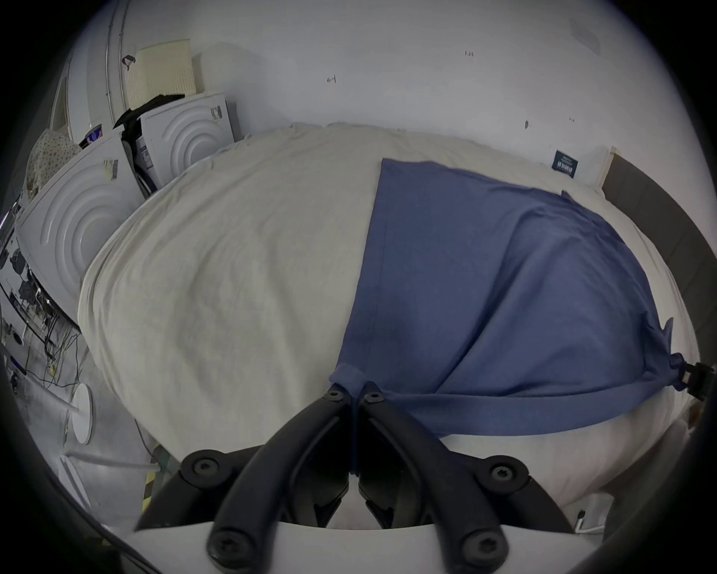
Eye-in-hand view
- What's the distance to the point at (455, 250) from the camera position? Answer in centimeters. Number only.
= 22.5
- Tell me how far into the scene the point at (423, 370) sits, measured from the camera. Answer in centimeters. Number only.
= 14.9
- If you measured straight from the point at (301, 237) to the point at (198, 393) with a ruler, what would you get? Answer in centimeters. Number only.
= 19.8
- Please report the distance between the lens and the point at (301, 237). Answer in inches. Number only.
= 9.5
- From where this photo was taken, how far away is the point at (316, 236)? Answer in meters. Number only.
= 0.242
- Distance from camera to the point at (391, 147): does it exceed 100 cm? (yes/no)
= no
